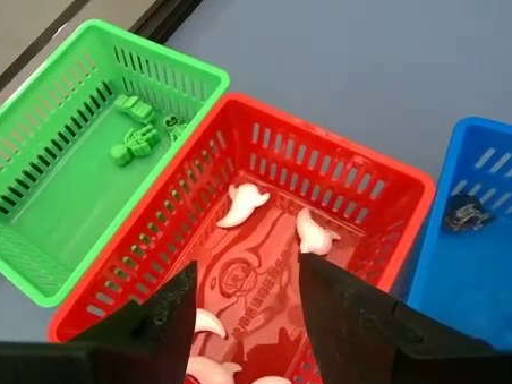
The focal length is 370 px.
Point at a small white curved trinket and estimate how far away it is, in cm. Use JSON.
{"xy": [246, 197], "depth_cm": 21.7}
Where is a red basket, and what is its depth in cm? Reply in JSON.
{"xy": [252, 145], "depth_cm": 21.2}
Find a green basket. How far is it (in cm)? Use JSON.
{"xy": [33, 194], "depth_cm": 24.8}
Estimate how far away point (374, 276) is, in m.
0.16
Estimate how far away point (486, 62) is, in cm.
24.5
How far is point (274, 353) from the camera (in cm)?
19.1
